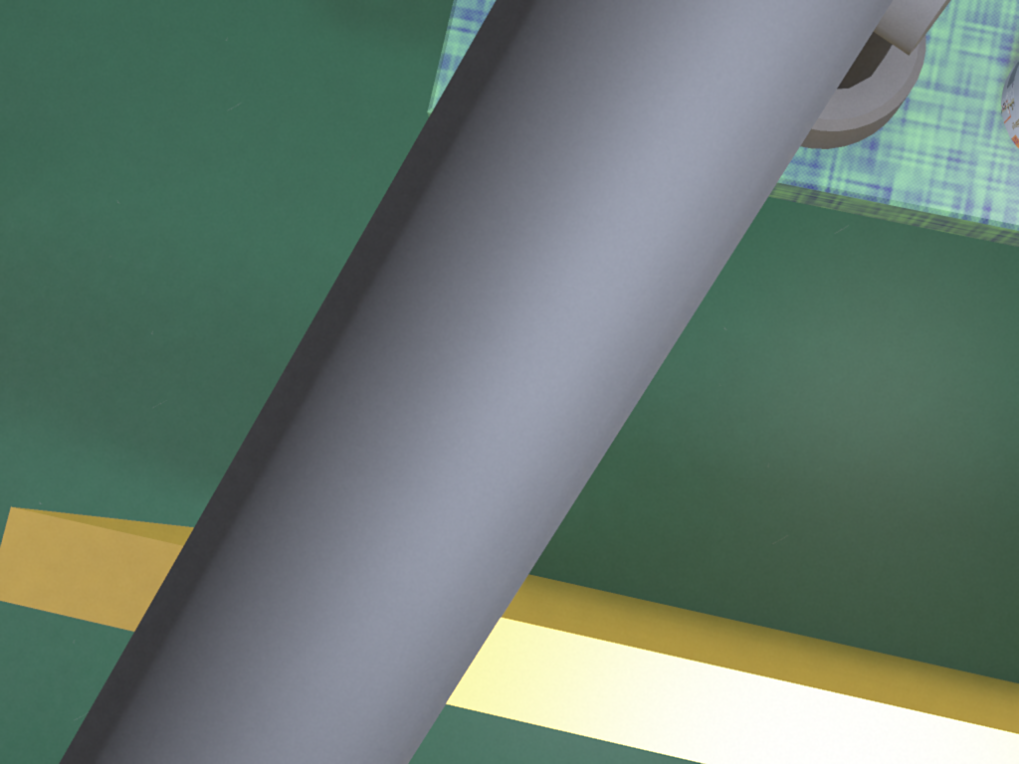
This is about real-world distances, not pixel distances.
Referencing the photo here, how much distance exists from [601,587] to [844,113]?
0.771 m

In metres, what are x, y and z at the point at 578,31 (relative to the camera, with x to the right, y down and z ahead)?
(0.009, -0.046, 0.188)

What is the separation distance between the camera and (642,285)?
196 millimetres

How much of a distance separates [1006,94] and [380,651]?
0.530m

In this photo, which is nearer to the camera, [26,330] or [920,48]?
[920,48]

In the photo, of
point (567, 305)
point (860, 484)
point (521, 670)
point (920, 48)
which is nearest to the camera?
point (567, 305)

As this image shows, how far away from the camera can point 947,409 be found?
1.340 meters

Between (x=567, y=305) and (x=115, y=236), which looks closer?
(x=567, y=305)

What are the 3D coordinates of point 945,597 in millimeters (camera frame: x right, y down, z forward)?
(398, 197, 1318)

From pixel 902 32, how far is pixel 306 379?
0.374m

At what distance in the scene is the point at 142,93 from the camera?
1.416 meters

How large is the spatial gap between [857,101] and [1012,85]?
0.073 metres

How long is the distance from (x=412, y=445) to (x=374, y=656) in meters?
0.032

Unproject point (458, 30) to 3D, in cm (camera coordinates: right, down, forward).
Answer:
(-2.4, -16.5, 67.8)

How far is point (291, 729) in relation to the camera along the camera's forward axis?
20.8cm

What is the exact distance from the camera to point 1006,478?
1.329 m

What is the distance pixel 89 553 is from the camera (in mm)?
312

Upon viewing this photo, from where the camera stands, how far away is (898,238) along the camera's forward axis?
4.470 feet

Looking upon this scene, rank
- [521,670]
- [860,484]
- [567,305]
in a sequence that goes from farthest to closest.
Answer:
[860,484] → [521,670] → [567,305]

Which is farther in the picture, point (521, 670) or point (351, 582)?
point (521, 670)

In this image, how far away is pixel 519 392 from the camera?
0.197 m

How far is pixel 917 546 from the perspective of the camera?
1.325 meters

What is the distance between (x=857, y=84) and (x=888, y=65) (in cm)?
1.6
